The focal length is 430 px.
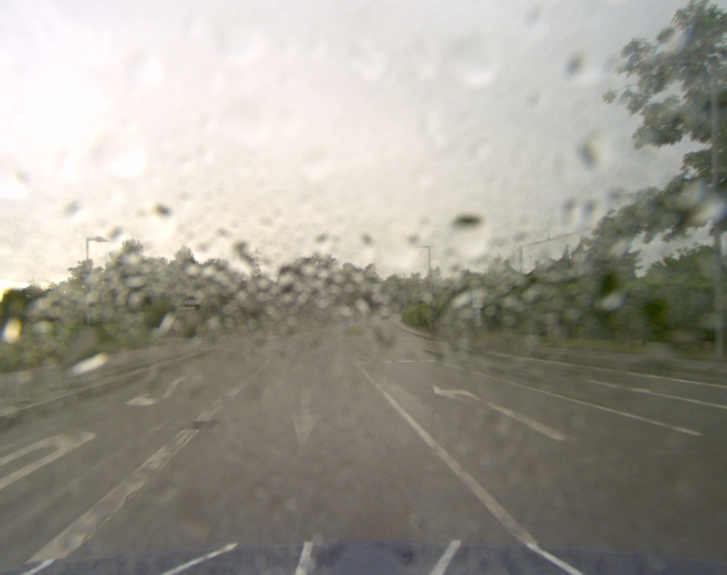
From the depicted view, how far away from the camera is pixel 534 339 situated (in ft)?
84.0

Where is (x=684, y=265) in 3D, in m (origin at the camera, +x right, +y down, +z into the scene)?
(25.29, -1.51, 38.87)

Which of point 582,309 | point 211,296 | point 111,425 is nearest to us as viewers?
point 111,425

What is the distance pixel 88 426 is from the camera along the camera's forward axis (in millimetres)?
6319

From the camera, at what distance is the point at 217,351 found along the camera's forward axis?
67.4 feet

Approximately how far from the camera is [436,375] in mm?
12420

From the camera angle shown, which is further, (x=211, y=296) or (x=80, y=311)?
(x=211, y=296)

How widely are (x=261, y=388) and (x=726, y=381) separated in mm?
10578

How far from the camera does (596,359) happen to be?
1520 cm

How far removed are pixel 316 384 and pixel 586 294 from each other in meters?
22.6

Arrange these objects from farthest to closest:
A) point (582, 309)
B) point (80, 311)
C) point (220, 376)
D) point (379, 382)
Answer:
point (582, 309)
point (80, 311)
point (220, 376)
point (379, 382)

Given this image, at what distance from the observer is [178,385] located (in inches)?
405

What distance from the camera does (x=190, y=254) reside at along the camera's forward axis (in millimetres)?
48299

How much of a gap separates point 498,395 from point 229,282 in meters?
44.2

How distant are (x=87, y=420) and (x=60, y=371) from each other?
20.6ft

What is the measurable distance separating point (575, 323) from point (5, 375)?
3055 centimetres

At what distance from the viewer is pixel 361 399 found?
28.9 feet

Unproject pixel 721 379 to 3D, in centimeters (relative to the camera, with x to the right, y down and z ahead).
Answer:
(798, 215, 1084)

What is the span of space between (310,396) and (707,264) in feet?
154

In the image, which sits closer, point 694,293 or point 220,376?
point 220,376

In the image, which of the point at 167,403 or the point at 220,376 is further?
the point at 220,376

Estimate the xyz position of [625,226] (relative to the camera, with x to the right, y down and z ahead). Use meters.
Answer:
(9.10, -2.07, 17.02)

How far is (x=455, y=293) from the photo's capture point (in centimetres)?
3568
